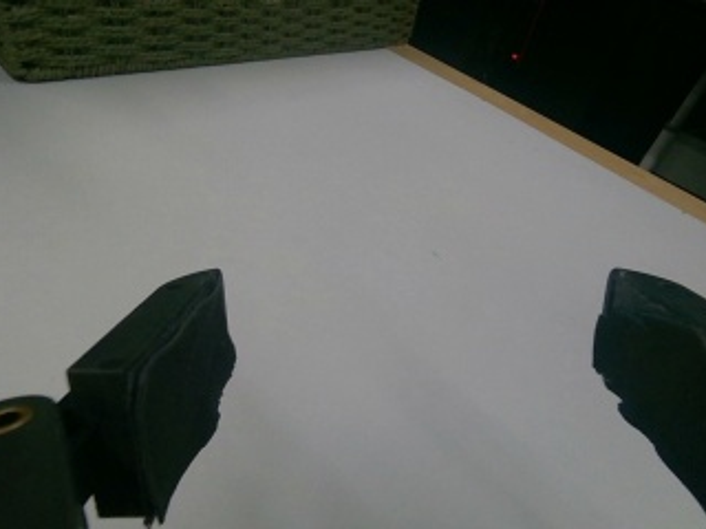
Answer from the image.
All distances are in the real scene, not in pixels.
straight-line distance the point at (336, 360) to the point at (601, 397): 0.119 m
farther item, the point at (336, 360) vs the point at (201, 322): The point at (336, 360)
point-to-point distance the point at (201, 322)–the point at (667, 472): 0.197 m
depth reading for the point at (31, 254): 0.202 m
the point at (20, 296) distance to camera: 0.186 m
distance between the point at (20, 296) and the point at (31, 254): 0.024 m
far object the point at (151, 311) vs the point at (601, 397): The point at (601, 397)
